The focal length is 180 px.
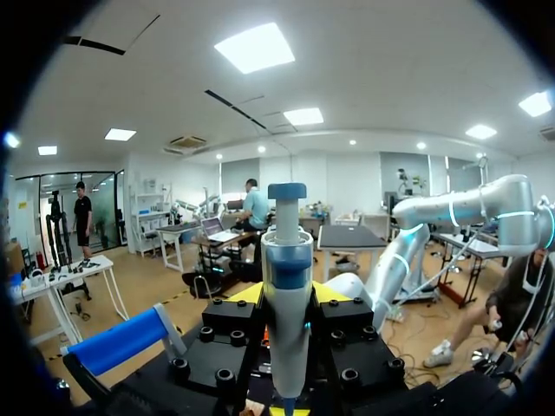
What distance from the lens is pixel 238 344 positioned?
0.193 feet

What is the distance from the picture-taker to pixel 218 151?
435.9 cm

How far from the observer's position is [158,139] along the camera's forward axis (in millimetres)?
3001

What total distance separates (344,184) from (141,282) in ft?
17.155

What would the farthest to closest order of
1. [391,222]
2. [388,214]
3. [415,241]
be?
[388,214] > [391,222] > [415,241]

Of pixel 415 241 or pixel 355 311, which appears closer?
pixel 355 311

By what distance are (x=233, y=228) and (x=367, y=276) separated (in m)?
2.151

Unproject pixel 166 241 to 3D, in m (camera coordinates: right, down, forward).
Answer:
(-2.853, 0.579, 3.702)

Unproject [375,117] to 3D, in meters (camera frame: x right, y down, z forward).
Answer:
(1.573, -1.779, 2.667)

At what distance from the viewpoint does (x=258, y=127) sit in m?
3.337

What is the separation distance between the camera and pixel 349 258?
277.3cm

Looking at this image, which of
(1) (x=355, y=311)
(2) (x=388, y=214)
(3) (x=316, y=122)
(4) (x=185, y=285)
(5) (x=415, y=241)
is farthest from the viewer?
(2) (x=388, y=214)

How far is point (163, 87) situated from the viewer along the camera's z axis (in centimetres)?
140.3

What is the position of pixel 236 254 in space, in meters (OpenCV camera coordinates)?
(-0.759, 0.562, 2.669)

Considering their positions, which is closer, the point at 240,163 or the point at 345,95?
the point at 345,95

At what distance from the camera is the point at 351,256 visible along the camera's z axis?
9.744 feet

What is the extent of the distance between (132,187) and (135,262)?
1.821 m

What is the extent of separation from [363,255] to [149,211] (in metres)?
5.022

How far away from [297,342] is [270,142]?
436.2 cm

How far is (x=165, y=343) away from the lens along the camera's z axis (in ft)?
1.072

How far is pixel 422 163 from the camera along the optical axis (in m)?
4.279

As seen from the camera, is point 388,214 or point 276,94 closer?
point 276,94

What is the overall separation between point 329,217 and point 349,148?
196.1 cm
